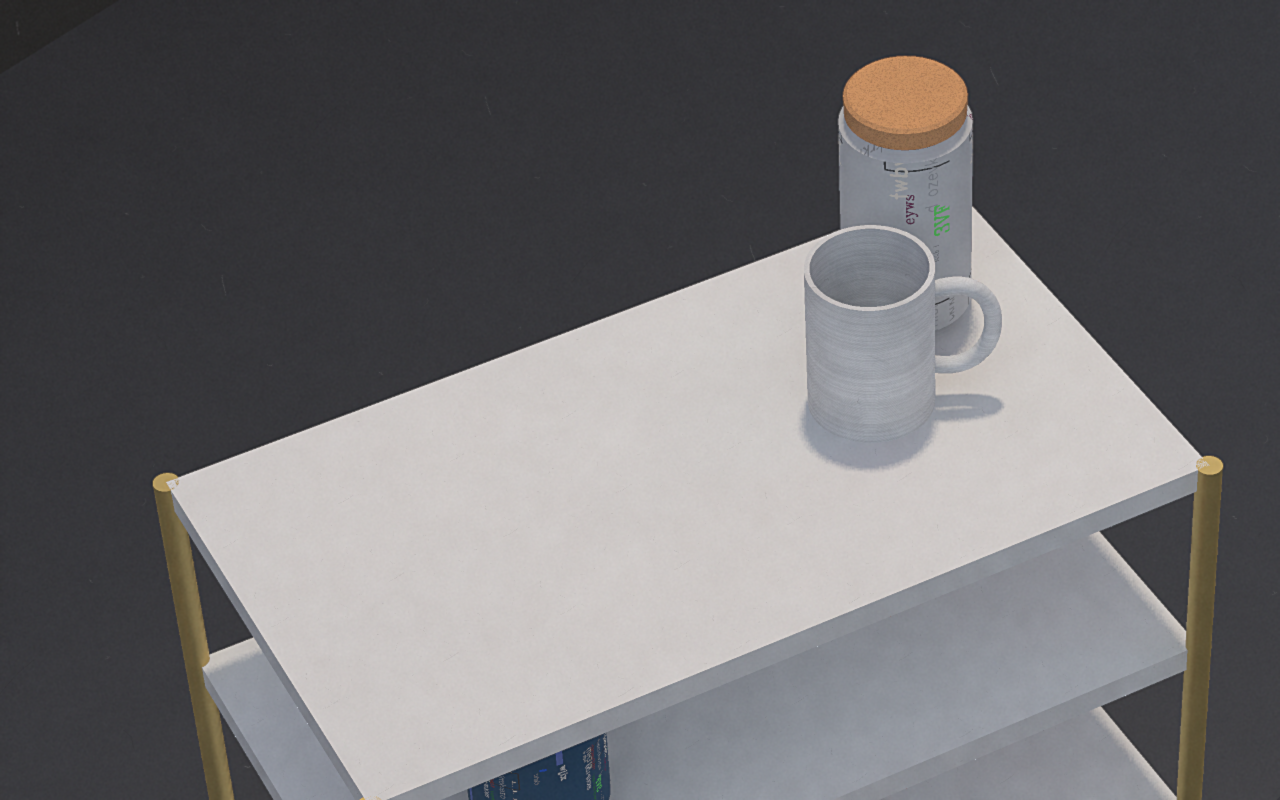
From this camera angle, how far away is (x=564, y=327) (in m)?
2.794

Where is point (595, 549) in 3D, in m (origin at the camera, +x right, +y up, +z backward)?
(-0.024, -0.080, -2.211)

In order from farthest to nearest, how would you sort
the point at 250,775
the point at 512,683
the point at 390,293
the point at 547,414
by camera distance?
the point at 390,293 > the point at 250,775 > the point at 547,414 > the point at 512,683

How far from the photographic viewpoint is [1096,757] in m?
2.461

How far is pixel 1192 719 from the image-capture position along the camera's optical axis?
92.97 inches

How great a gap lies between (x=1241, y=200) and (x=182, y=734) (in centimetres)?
84.3

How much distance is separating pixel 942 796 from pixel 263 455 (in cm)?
46.8

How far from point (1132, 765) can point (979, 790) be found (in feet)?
0.306

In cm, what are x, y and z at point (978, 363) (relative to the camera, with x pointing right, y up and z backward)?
(18.6, 2.0, -226.6)

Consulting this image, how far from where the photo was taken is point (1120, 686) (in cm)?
231.9

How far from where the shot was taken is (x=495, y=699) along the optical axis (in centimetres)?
213.3

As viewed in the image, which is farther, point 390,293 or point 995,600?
point 390,293

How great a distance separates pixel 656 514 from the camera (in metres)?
2.228

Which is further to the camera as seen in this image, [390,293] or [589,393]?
[390,293]

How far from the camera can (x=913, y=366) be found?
223.4cm

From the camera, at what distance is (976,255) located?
7.785 ft

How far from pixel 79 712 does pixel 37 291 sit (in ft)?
1.334
